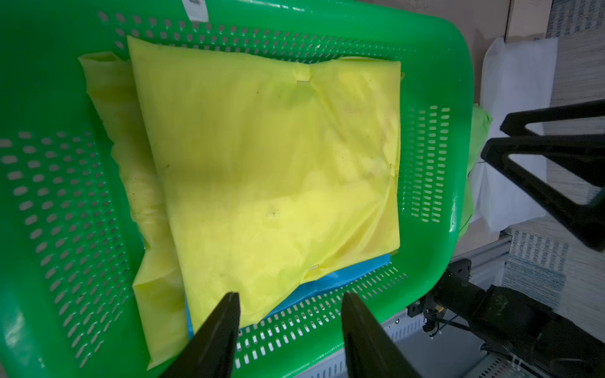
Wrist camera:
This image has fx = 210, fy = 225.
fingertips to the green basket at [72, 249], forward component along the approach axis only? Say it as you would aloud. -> Thirty-seven millimetres
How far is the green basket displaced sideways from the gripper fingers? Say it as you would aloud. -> Left one hundred thirty-nine millimetres
